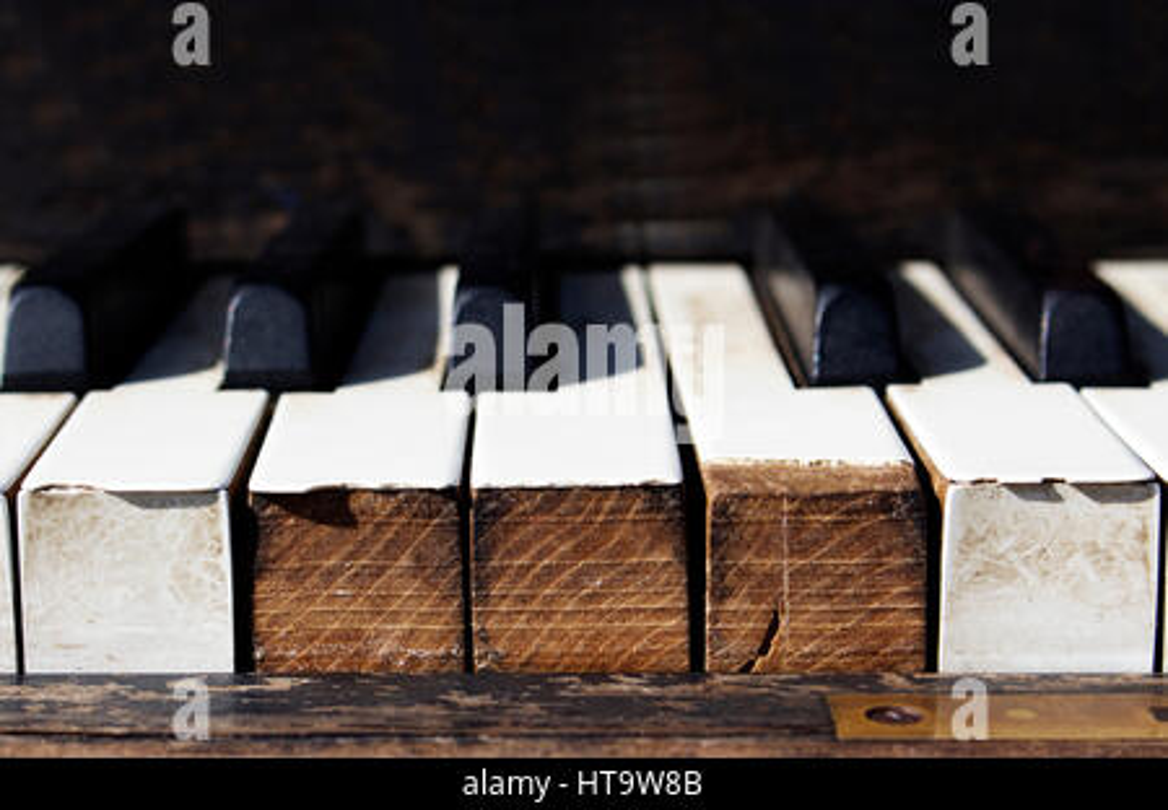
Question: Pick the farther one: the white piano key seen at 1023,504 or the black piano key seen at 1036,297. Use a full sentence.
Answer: Between the white piano key seen at 1023,504 and the black piano key seen at 1036,297, the more distant from the lens is the black piano key.

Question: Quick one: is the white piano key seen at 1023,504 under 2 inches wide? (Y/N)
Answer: Y

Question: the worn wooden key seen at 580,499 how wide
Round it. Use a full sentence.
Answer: The worn wooden key seen at 580,499 has a width of 1 inch.

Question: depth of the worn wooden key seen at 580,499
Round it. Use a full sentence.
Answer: From the viewpoint of this photo, the worn wooden key seen at 580,499 is 11 inches away.

